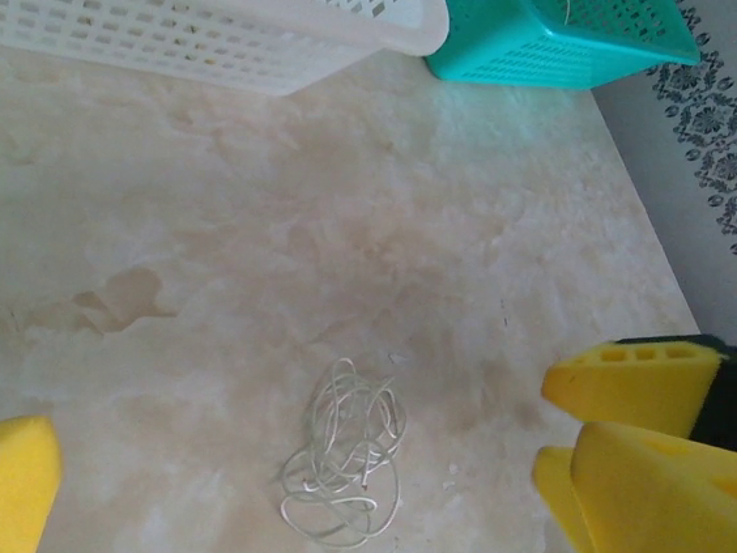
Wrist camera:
<question>Ignoring left-right and up-down, how far ahead of the fingers along the tool axis is the teal basket at [512, 37] (inches)? Tell me briefly.</question>
<answer>The teal basket at [512, 37]: 12.6 inches.</answer>
<question>Would you say the end effector should go up or down, in its camera view, to point directly at the white basket at [255, 15]? Answer in a sentence.</question>
<answer>Move up in the image.</answer>
<question>With respect to the gripper, is the white basket at [255, 15] located on the left or on the right? Tell me briefly.</question>
<answer>My answer: left.</answer>
